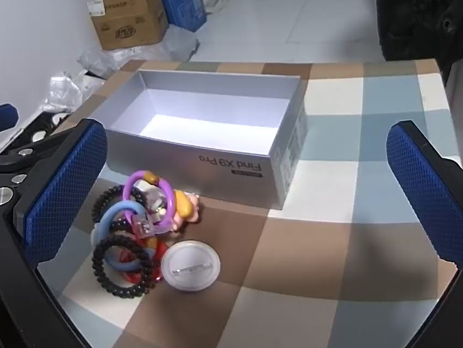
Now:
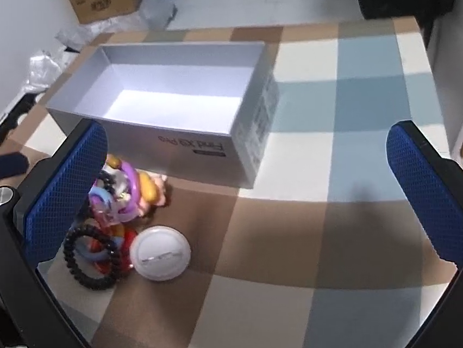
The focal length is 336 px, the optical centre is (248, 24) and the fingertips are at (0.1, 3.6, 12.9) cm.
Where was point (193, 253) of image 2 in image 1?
[223, 266]
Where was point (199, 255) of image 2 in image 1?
[229, 268]
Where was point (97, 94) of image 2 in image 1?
[131, 116]
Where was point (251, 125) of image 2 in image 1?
[285, 151]
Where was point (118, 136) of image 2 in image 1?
[157, 153]
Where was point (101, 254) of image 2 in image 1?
[131, 264]
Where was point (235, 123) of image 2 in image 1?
[273, 147]
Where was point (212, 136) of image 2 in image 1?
[252, 157]
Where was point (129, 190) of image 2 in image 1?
[164, 205]
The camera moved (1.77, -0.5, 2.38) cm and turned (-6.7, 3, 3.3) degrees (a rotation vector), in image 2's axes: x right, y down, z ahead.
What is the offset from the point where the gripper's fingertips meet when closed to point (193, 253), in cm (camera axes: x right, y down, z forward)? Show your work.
Same point in image 1: (223, 266)
Lens distortion: too large to triangulate
Depth ≈ 18.5 cm
Right of the camera ≈ -3.7 cm
Down from the camera ≈ 15.3 cm
From the fingertips = (right, down, depth) - fingertips = (-3.7, 15.3, 18.5) - (0.1, 3.6, 12.9) = (-3.8, 11.7, 5.6) cm
Would the fingertips close on that exact spot? no
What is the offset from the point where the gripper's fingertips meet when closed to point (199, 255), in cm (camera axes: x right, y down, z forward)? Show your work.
Same point in image 1: (229, 268)
Lens distortion: too large to triangulate
Depth ≈ 18.3 cm
Right of the camera ≈ -3.3 cm
Down from the camera ≈ 15.3 cm
From the fingertips = (right, down, depth) - fingertips = (-3.3, 15.3, 18.3) - (0.1, 3.6, 12.9) = (-3.4, 11.7, 5.4) cm
Would the fingertips close on that exact spot? no
